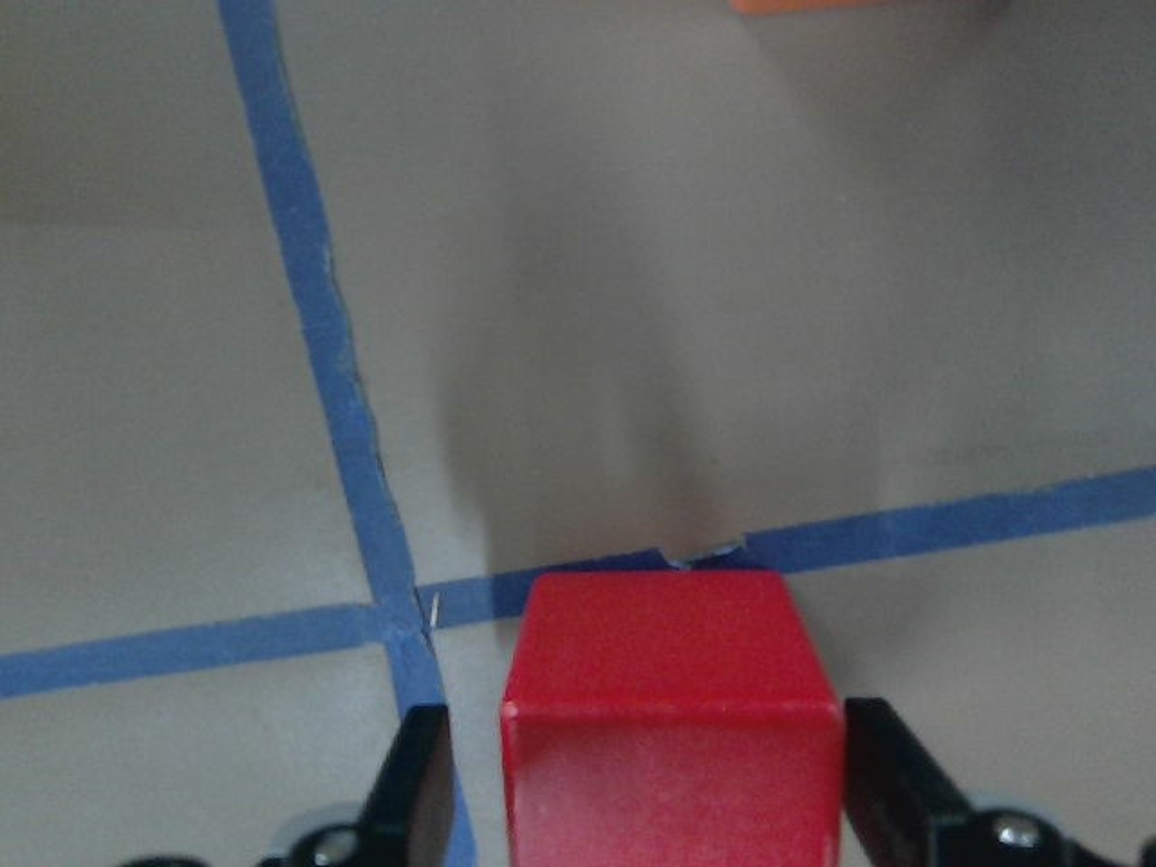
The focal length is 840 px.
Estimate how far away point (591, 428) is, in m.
0.161
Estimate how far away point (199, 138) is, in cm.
15.3
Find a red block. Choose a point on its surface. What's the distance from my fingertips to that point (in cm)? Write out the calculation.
Where the fingertips would meet: at (643, 736), depth ≈ 16.0 cm
Red block: at (672, 712), depth ≈ 11.7 cm
Ahead = object depth − fingertip depth = 11.7 − 16.0 = -4.3 cm
Right of the fingertips ≈ 0.1 cm
Down from the fingertips ≈ -1.9 cm
Distance = √(ahead² + right² + down²) = √((-4.3)² + 0.1² + (-1.9)²) = 4.7 cm
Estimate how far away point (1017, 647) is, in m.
0.166
